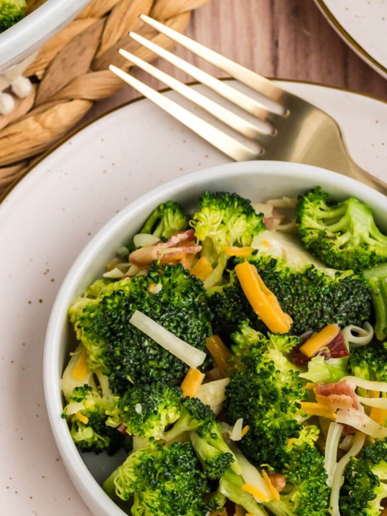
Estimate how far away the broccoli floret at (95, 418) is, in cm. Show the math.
Edge pixels: (87, 384), (87, 452)
True size ≈ 2.2 cm
Size in the image = 452 − 384 = 68 px
Focal length ≈ 2190 px
Depth = focal length × true size ÷ size in the image = 2190 × 2.2 ÷ 68 = 70.9 cm
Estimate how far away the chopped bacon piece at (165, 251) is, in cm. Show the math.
Edge pixels: (129, 262), (194, 237)
True size ≈ 2.3 cm
Size in the image = √((194 − 129)² + (262 − 237)²) = 70 px
Depth = focal length × true size ÷ size in the image = 2190 × 2.3 ÷ 70 = 72.0 cm
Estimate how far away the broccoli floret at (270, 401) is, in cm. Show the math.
Edge pixels: (269, 337), (248, 460)
True size ≈ 4.0 cm
Size in the image = √((269 − 248)² + (460 − 337)²) = 125 px
Depth = focal length × true size ÷ size in the image = 2190 × 4.0 ÷ 125 = 70.1 cm
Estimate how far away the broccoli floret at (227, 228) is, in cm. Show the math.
Edge pixels: (195, 238), (254, 208)
True size ≈ 2.2 cm
Size in the image = √((254 − 195)² + (238 − 208)²) = 66 px
Depth = focal length × true size ÷ size in the image = 2190 × 2.2 ÷ 66 = 73.0 cm
